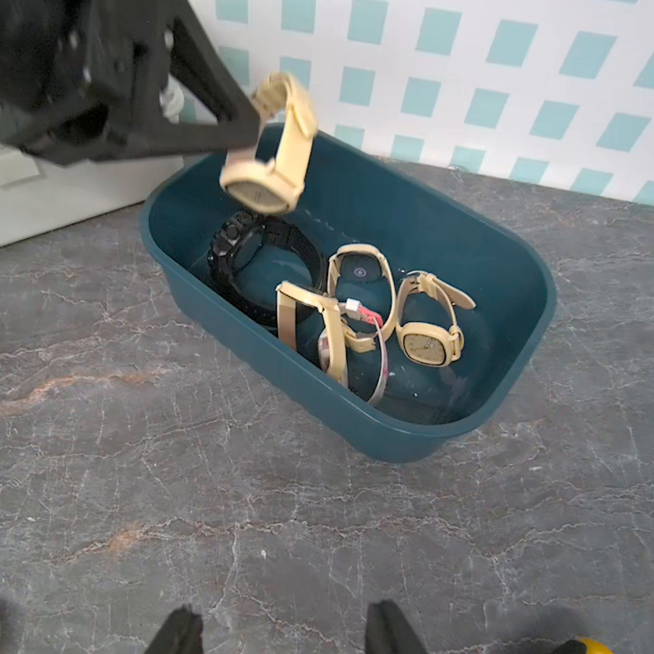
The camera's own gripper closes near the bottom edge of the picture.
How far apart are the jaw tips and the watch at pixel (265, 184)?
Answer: It measures 18.5 centimetres.
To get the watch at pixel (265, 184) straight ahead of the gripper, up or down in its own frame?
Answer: Move up.
